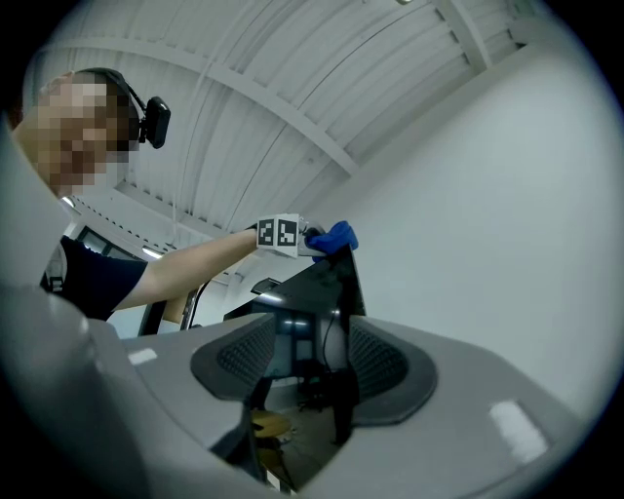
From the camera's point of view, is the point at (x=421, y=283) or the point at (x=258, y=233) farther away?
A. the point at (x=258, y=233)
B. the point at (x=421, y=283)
B
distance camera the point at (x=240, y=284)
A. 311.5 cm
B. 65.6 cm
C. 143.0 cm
A
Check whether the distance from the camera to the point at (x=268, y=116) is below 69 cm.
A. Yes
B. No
B
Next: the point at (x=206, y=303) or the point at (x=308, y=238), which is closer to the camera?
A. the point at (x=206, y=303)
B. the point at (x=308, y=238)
B
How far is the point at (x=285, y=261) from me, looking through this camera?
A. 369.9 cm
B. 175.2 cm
B
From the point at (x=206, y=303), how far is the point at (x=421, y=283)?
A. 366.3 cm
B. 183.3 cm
A
